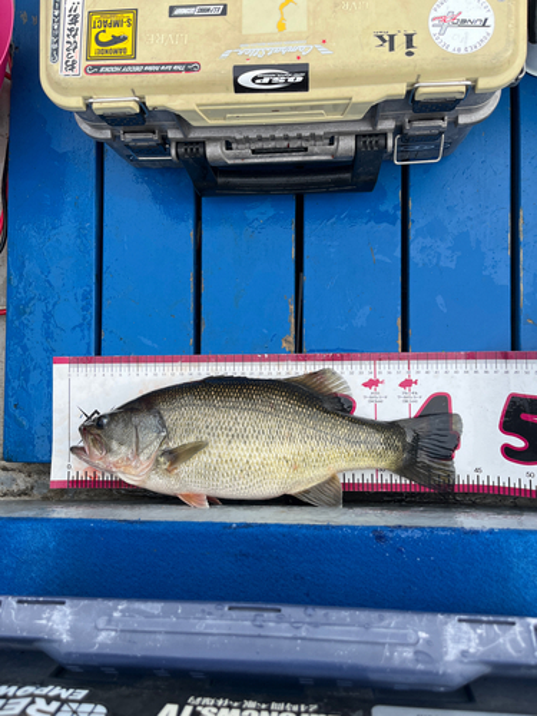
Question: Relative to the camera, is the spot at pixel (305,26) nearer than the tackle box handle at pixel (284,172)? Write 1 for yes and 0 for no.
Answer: 1

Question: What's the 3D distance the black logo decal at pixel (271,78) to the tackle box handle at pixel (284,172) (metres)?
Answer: About 0.127 metres

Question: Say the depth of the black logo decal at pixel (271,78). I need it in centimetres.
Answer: About 45.4 centimetres

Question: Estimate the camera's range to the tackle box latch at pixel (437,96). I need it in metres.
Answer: About 0.457 metres

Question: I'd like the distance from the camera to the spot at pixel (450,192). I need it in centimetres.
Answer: About 59.4 centimetres

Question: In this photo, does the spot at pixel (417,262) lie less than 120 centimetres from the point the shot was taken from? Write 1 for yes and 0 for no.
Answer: 1

